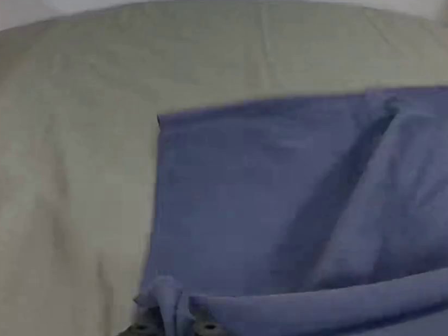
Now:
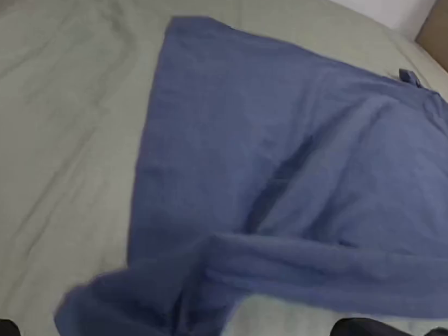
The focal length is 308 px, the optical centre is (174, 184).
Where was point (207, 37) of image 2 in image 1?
[212, 217]
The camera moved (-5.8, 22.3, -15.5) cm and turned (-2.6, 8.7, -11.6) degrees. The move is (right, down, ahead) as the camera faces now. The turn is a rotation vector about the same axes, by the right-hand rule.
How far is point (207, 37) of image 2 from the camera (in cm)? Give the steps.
Match in image 1: (212, 217)
Lens distortion: too large to triangulate
Estimated depth ≈ 39.9 cm
